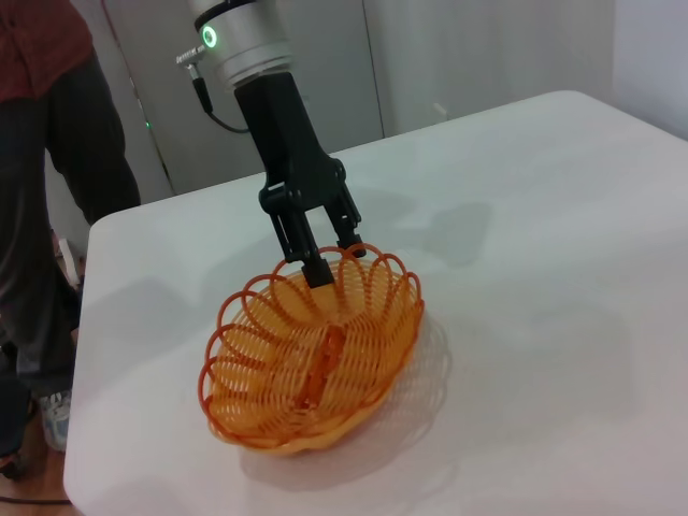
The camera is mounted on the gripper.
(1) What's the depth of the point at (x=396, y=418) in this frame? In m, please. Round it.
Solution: 0.36 m.
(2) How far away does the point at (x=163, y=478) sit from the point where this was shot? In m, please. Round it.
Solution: 0.35 m.
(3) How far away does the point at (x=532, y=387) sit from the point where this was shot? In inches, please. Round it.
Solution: 14 in.
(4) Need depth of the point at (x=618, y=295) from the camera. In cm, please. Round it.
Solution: 42 cm.
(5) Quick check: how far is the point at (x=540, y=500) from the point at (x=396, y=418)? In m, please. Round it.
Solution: 0.09 m.
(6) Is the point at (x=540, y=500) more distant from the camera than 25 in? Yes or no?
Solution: No.
